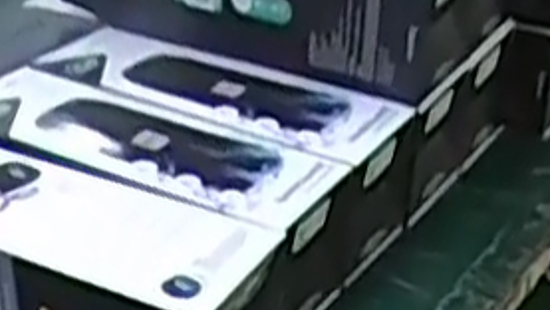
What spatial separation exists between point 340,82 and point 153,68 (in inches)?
4.21

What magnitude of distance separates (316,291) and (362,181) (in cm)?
6.6

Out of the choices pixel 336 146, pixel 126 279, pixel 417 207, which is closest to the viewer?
pixel 126 279

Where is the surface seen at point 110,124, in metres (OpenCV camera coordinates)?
(-0.086, -0.016, 0.660)

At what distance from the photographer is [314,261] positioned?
627 millimetres

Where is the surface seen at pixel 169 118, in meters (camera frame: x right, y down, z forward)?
(-0.055, -0.019, 0.665)

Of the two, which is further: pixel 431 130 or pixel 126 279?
pixel 431 130

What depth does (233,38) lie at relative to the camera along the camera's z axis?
2.417ft

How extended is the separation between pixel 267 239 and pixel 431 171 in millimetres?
208

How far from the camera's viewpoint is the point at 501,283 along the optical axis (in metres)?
0.678

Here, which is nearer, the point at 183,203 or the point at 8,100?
the point at 183,203

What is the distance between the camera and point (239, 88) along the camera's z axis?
2.341ft

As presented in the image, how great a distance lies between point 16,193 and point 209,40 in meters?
0.198

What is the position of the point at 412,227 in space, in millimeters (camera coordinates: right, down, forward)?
(79, 42, 727)

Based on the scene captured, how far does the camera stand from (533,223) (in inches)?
29.06

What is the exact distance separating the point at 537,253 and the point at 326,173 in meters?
0.159

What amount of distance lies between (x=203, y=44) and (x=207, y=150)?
0.128 meters

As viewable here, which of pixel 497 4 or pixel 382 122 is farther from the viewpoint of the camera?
pixel 497 4

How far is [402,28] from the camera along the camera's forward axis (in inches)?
27.00

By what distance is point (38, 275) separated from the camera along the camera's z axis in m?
0.541

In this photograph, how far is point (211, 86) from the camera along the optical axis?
2.349ft

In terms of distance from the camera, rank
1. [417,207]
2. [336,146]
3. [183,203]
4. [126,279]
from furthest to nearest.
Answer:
[417,207]
[336,146]
[183,203]
[126,279]

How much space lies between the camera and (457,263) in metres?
0.685
